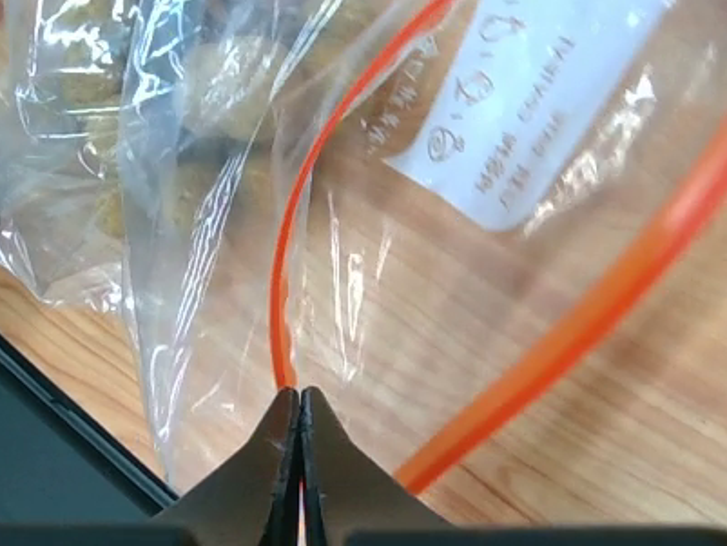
The distance between the lens and pixel x=13, y=343 is 27.9cm.
The estimated depth of pixel x=227, y=97 from the camera is 25.4cm.
Between pixel x=118, y=508 and pixel x=644, y=283, the lens is nearest to pixel x=644, y=283.
Pixel x=550, y=287 has a depth from the camera of 21.7cm.
Pixel x=305, y=363 has a depth from the camera of 23.7cm.
The direct distance between pixel x=305, y=363 and pixel x=227, y=97 works out to 10.0cm.
